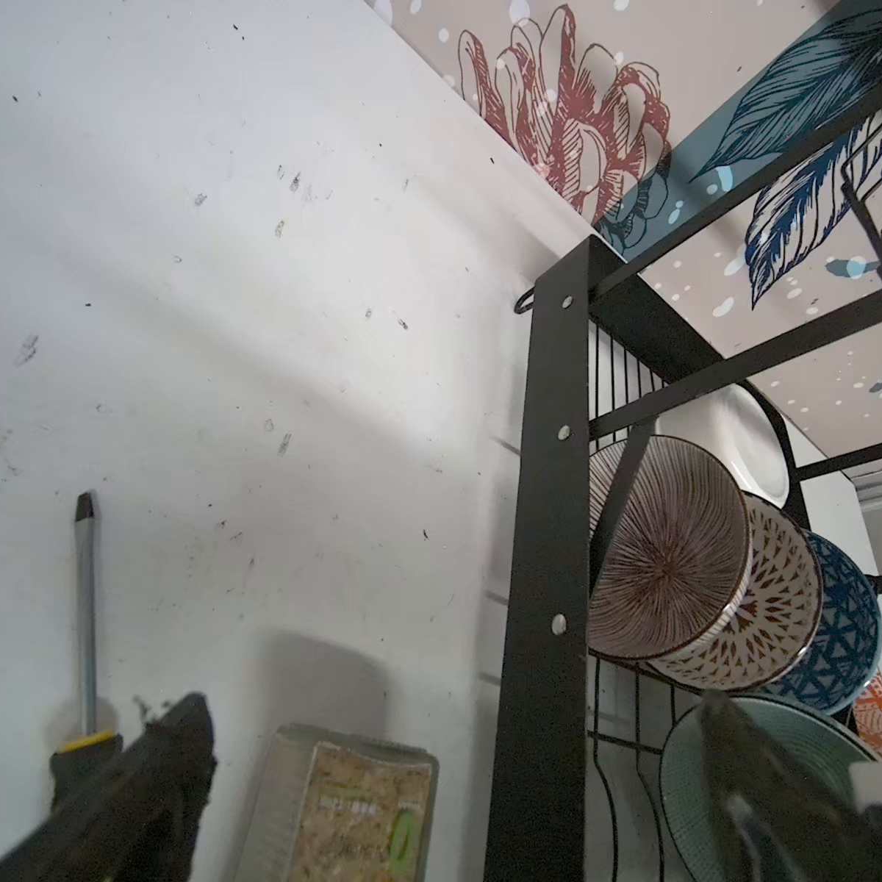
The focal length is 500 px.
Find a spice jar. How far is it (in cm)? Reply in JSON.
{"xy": [351, 802], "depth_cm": 15.3}
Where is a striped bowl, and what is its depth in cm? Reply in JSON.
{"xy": [664, 550], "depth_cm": 28.5}
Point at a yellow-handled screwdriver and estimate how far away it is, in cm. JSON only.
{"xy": [84, 611], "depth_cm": 16.7}
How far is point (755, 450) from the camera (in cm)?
37.3
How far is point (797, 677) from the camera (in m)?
0.29
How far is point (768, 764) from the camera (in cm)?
7.3
